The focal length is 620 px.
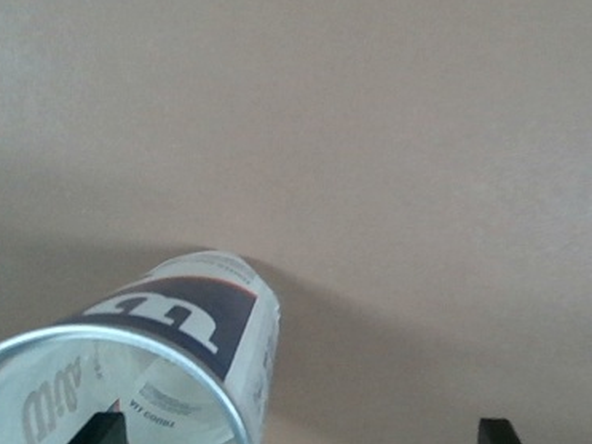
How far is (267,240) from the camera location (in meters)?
0.345

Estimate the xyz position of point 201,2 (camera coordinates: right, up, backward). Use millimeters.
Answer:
(-51, 119, -340)

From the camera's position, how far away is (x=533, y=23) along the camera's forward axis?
338 mm

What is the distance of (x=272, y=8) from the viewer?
0.340 metres

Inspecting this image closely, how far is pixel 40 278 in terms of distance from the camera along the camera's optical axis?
0.347 metres

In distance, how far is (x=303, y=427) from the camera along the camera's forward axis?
349 mm

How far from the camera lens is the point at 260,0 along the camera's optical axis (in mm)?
340

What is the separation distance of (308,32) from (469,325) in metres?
0.187

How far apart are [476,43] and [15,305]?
29.2 centimetres

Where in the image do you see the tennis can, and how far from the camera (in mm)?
(171,358), 147 mm

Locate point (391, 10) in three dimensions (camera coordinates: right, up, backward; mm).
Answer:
(53, 117, -339)

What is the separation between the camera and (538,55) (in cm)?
33.9

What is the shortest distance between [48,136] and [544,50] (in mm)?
278

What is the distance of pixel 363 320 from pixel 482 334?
69mm

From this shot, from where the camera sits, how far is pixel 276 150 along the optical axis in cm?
34.3
